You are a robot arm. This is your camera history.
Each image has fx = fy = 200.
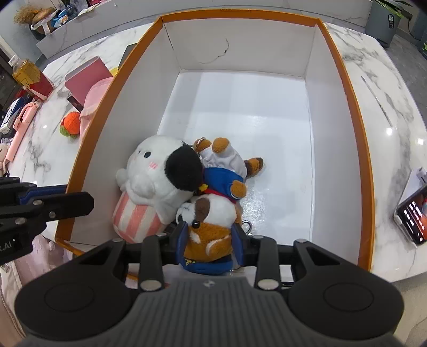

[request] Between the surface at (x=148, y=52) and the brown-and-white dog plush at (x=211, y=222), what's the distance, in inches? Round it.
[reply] ~9 inches
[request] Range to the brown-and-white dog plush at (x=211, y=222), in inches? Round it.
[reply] ~6 inches
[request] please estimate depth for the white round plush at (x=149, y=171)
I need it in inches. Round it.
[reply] ~7 inches
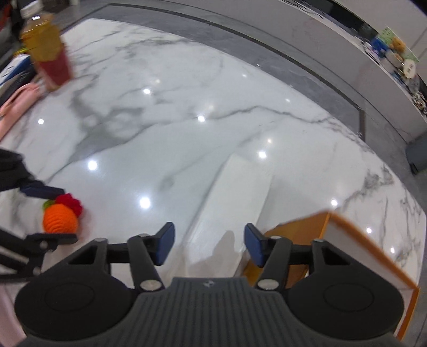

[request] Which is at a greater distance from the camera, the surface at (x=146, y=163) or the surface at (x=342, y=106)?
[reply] The surface at (x=342, y=106)
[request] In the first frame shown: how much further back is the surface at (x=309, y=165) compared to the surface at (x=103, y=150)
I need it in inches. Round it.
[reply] ~2 inches
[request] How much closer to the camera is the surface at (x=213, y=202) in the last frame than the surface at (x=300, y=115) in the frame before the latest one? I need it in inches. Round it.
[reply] 2 inches
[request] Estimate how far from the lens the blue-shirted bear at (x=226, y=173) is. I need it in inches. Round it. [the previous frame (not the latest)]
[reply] ~7 inches
